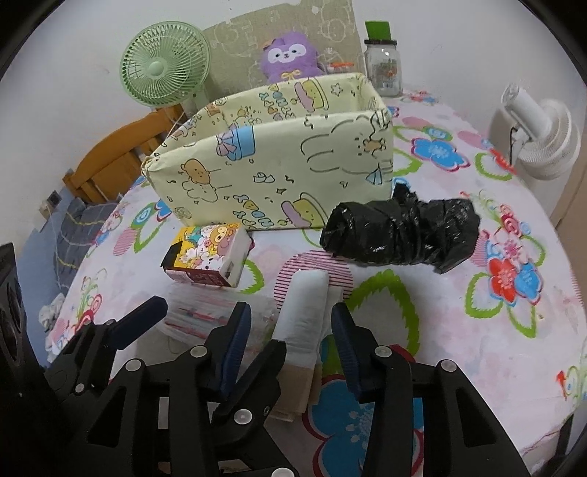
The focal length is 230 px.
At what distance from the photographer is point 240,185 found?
157mm

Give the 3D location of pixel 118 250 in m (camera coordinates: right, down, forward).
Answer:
(-0.258, -0.001, 0.265)

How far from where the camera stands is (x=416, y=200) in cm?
13.3

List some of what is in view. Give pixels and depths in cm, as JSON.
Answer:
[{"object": "black plastic roll", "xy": [400, 231], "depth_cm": 12.9}, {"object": "rolled white cloth", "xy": [303, 312], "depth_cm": 13.5}]

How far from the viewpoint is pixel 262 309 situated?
160 mm

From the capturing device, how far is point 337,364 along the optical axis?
12.4 centimetres

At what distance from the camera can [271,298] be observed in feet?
0.539

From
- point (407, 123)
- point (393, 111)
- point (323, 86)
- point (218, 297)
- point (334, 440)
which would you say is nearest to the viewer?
point (334, 440)

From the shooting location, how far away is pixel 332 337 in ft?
0.443

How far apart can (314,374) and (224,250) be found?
11.0 centimetres

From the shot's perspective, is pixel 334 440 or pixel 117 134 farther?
pixel 117 134

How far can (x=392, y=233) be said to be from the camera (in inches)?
5.20

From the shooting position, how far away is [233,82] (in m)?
0.502

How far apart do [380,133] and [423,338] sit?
0.127 metres

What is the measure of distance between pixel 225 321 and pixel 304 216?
0.331 feet

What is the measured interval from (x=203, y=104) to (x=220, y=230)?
1.569 ft

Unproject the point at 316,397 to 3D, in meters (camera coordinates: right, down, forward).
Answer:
(0.015, 0.087, 0.113)

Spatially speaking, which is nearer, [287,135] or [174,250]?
[287,135]
